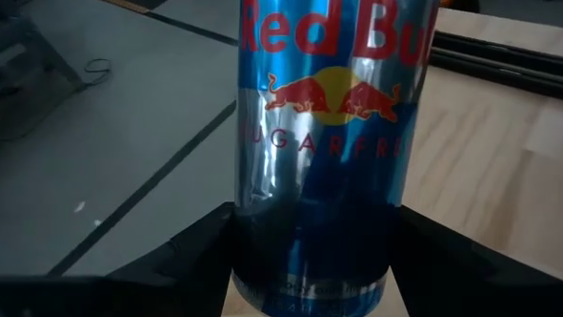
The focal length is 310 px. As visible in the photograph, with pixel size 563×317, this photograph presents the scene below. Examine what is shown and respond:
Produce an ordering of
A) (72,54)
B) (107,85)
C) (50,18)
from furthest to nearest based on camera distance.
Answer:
(50,18), (72,54), (107,85)

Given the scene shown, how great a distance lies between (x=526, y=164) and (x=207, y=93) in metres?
1.826

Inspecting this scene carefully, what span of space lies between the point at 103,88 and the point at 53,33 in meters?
1.272

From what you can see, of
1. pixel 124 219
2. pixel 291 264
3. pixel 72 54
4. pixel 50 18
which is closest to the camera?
pixel 291 264

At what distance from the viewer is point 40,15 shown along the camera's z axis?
10.529 feet

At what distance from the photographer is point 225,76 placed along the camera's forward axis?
2.055 meters

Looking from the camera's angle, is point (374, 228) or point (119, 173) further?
point (119, 173)

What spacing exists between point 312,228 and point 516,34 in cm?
67.5

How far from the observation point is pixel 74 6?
3225 mm

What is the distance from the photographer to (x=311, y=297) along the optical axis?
85 millimetres

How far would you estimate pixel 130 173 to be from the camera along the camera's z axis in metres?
1.678

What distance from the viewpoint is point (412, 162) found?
43.9cm

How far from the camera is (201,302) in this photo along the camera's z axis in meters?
0.071

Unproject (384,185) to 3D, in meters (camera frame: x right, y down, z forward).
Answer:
(0.028, 0.007, 0.082)

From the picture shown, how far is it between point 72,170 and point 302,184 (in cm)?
208.3

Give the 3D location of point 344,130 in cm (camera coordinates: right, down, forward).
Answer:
(1.5, -0.7, 7.6)

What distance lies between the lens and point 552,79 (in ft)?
1.517

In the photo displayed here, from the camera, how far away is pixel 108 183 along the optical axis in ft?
5.456

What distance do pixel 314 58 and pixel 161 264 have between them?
0.056 meters

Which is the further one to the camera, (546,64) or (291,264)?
(546,64)

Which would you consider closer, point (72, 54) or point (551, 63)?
point (551, 63)

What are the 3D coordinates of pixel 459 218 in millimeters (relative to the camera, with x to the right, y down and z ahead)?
(220, 74, 377)

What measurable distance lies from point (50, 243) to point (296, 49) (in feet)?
6.118
